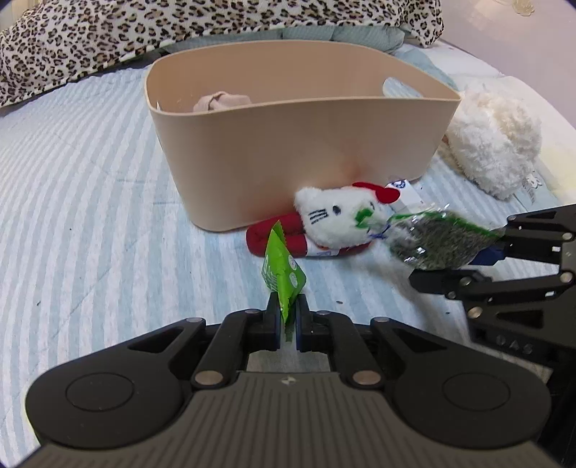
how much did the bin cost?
Can't tell from the photo.

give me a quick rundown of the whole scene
A beige open bin sits on a pale blue striped cloth, with a red and white plush lying in front of it and a fluffy whitish item off to the right. Black gripper hardware fills the bottom and right edges, with green material at its tips. A black-spotted fabric runs along the back.

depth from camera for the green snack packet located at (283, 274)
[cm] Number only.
13.5

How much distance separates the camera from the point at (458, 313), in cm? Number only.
19.3

